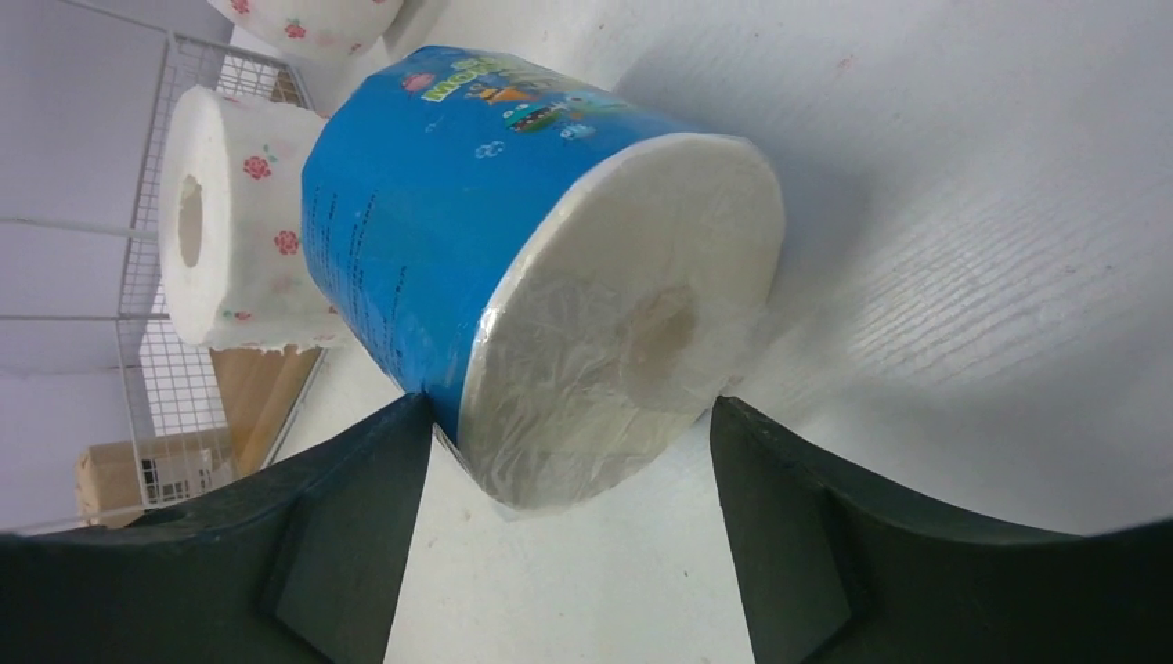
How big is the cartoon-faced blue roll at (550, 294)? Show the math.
True span: about 13.8 cm
Edge pixels: (304, 206), (736, 362)
Span in pixels = sqrt((736 - 304)^2 + (362 - 206)^2) = 459 px
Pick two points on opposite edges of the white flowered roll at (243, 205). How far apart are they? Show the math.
True span: about 10.0 cm
Edge pixels: (232, 97), (259, 348)
Span in pixels = sqrt((259 - 232)^2 + (348 - 97)^2) = 252 px
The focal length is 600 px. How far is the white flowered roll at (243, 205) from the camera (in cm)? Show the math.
Distance from the camera = focal length * true span / span in pixels = 600 * 10.0 / 252 = 23.8 cm
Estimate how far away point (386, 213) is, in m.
0.146
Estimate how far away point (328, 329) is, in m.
0.263
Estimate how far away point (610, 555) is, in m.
0.244
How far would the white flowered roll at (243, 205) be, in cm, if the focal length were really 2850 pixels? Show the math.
Distance from the camera = focal length * true span / span in pixels = 2850 * 10.0 / 252 = 113.1 cm
